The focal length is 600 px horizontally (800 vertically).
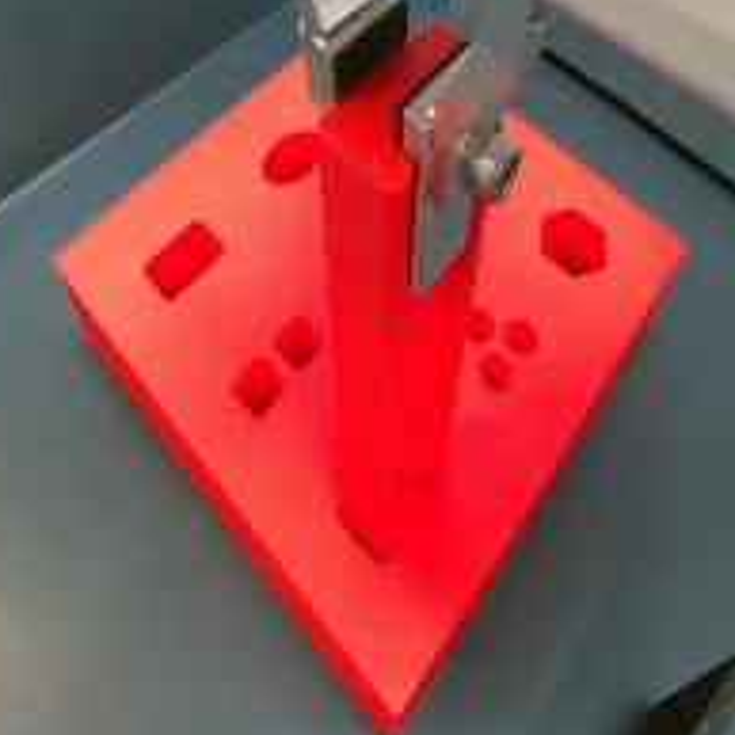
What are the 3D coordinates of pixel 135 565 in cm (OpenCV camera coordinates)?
(-10.8, 6.9, 27.6)

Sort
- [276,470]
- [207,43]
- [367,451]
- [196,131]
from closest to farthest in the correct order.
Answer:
[367,451]
[276,470]
[196,131]
[207,43]

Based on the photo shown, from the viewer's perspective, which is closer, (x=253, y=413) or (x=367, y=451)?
(x=367, y=451)

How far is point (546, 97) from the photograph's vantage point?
1.384 feet

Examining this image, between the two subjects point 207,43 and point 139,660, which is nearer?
point 139,660

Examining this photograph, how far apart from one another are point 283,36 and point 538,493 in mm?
333

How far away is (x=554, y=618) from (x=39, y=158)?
0.367 m

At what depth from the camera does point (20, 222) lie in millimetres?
364

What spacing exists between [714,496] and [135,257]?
30.0cm

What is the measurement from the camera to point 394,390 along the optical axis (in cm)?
16.8

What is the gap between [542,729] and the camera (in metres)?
0.252

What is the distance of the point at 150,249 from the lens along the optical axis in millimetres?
290

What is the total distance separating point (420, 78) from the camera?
130 millimetres

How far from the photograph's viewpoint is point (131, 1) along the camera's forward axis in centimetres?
38.1

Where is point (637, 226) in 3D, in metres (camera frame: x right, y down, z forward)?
(0.140, -0.055, 0.305)

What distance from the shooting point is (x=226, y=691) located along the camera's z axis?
255 mm

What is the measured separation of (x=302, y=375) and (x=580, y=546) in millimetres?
146

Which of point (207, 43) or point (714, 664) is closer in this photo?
point (714, 664)

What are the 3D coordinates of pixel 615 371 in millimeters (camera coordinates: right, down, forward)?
(118, 1, 285)

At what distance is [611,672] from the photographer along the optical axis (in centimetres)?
26.2

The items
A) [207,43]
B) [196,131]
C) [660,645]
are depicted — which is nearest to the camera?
[660,645]

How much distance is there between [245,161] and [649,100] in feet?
0.920

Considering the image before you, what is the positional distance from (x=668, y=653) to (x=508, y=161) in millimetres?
224
